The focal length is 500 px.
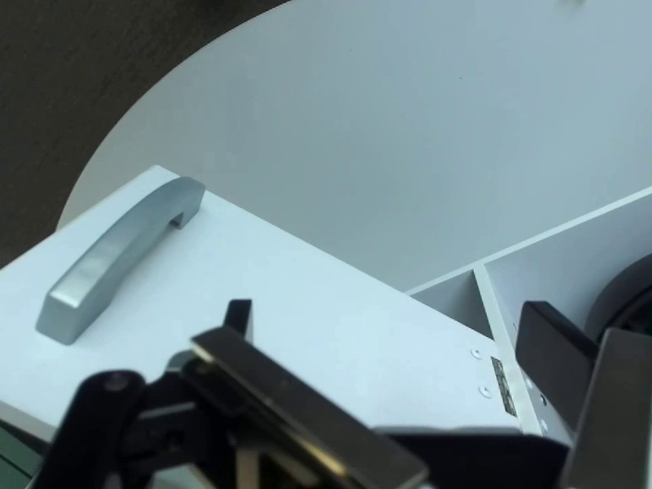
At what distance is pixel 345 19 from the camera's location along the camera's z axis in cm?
40.3

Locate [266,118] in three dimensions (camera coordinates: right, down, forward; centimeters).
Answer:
(-5.3, -11.2, 44.1)

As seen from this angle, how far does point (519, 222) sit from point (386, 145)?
5.25 inches

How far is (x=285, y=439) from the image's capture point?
83 mm

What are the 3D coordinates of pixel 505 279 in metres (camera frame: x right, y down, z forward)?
(0.145, 0.029, 0.416)

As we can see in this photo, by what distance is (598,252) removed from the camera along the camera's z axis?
1.288ft

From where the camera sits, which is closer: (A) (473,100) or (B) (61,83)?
(A) (473,100)

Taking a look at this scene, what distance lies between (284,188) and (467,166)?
163 mm

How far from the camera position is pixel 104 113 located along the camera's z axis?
4.028 feet

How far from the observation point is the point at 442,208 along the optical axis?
0.451 metres

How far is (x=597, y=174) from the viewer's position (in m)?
0.425

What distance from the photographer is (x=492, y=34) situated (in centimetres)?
39.7

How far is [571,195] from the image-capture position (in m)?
0.433

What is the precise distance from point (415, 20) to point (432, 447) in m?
0.378

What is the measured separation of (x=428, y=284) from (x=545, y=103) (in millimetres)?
172

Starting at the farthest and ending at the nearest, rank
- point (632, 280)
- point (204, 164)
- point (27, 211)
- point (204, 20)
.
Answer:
1. point (27, 211)
2. point (204, 20)
3. point (204, 164)
4. point (632, 280)

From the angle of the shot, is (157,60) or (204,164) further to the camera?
(157,60)

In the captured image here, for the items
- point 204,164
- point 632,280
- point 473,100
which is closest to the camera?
point 632,280

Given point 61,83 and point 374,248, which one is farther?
point 61,83

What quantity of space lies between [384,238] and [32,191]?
1.259 metres

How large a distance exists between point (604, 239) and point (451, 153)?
0.133 metres

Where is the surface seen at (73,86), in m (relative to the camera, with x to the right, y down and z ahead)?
(-0.628, -0.394, 1.205)

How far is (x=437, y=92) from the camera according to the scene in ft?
1.364
